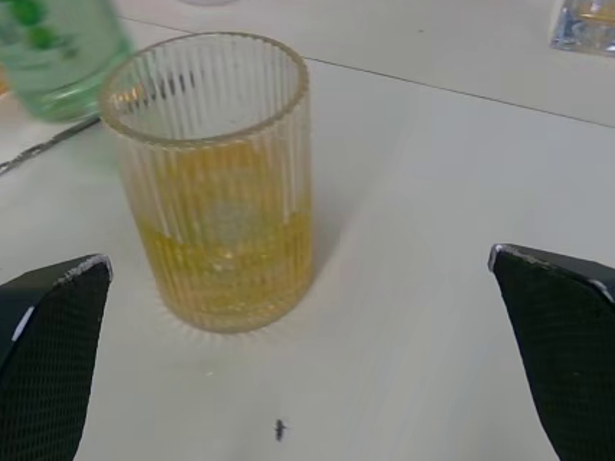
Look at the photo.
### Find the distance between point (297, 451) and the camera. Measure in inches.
7.5 in.

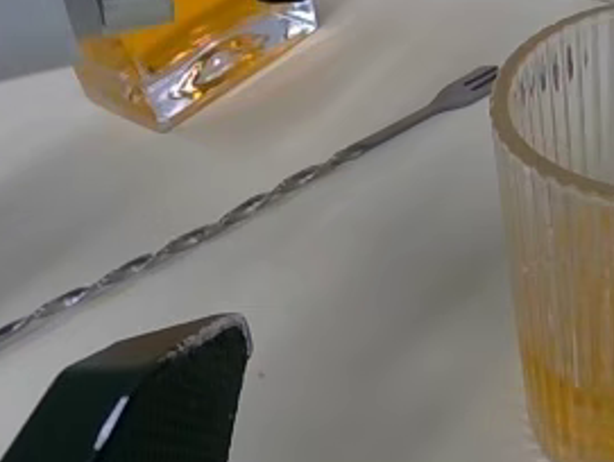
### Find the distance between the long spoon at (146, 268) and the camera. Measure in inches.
11.8 in.

